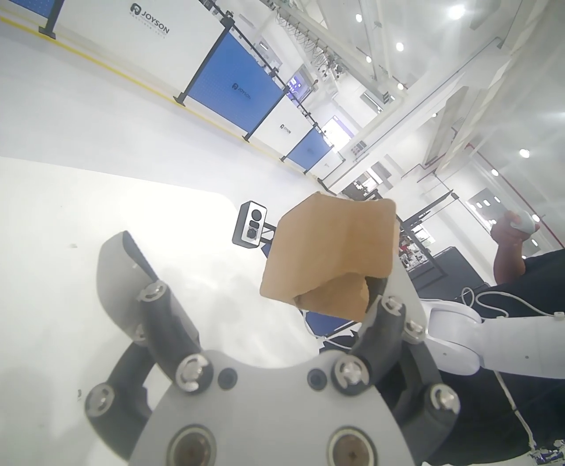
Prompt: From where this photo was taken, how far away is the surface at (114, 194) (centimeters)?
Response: 42.5 centimeters

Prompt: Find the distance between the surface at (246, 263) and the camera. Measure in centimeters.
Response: 60.4 centimeters

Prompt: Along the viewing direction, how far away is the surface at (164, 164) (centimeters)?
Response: 184.7 centimeters

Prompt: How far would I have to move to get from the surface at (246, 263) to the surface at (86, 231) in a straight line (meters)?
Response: 0.365 meters

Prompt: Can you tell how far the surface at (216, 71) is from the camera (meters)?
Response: 2.767 meters

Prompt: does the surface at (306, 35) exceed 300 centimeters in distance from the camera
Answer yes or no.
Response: yes

